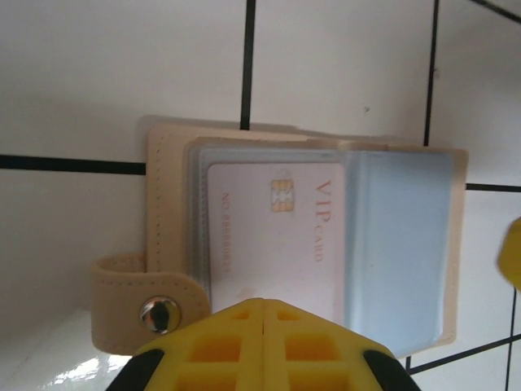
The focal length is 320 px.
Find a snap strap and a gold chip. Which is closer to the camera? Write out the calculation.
Snap strap: pixel (151, 305), depth ≈ 8.7 cm
Gold chip: pixel (282, 195), depth ≈ 12.0 cm
Compare the depths: 8.7 < 12.0
Closer to the camera: snap strap
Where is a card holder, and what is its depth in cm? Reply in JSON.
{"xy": [383, 243], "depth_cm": 14.3}
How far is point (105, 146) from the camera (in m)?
0.098
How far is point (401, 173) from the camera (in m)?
0.146
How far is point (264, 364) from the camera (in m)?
0.060
